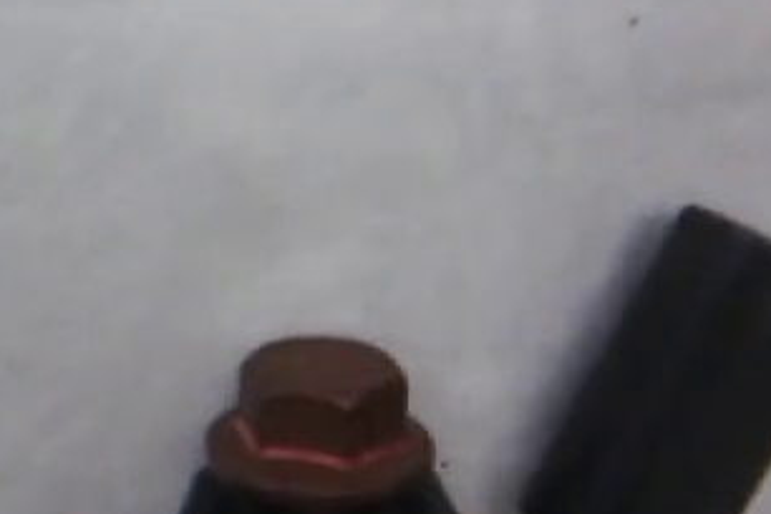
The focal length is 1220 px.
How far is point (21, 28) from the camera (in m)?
0.110
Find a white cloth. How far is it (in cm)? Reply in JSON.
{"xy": [1, 3], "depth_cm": 10.9}
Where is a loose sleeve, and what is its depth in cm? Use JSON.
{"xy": [691, 409], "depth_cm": 11.1}
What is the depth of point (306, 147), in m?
0.115
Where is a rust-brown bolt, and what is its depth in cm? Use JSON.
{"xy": [318, 427], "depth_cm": 10.7}
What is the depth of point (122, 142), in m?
0.113
